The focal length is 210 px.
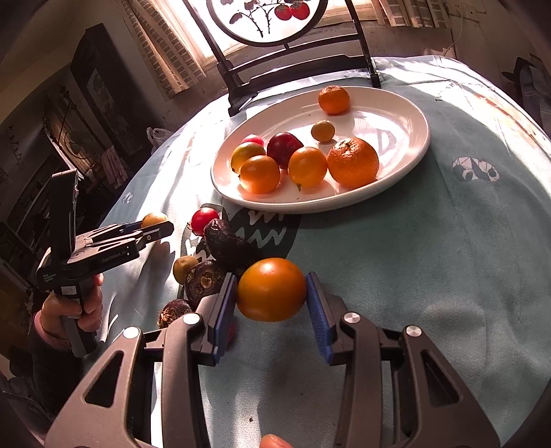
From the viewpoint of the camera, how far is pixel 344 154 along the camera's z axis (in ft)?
0.511

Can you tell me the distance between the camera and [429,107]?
197mm

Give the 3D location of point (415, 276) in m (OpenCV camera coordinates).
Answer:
(0.092, 0.033, 0.112)

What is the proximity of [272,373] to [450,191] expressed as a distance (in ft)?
0.631

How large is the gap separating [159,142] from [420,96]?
4.305ft

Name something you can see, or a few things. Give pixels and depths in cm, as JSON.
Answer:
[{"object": "orange tomato", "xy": [272, 289], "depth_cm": 10.3}, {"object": "dark fruits", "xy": [227, 241], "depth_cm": 15.3}]

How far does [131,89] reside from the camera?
112.4 cm

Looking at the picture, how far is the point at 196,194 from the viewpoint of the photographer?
0.947 ft

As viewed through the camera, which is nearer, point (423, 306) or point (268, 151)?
point (423, 306)

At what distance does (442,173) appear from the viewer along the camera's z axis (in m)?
0.139

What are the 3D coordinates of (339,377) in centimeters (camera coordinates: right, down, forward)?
(3.9, 8.9, 9.5)

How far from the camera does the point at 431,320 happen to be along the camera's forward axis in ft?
0.295

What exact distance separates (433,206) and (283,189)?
0.455 ft

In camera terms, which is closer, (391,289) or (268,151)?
(391,289)

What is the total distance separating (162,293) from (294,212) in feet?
0.537

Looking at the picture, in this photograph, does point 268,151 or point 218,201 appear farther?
point 218,201

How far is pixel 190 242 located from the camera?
229 mm

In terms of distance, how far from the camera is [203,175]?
1.046 feet
